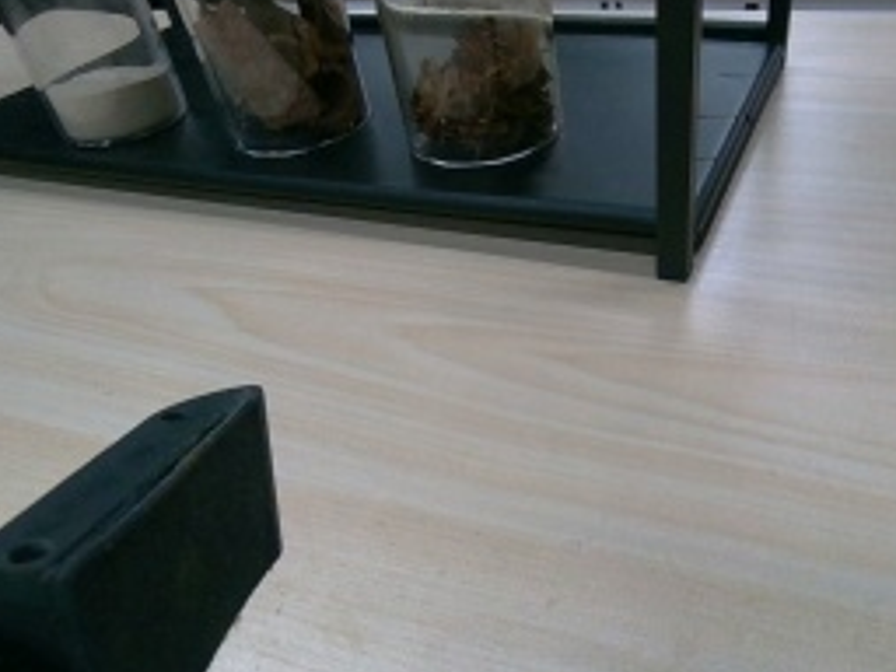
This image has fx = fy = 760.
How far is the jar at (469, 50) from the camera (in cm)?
28.3
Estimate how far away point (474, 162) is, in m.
0.296
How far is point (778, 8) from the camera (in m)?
0.362
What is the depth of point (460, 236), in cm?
28.0
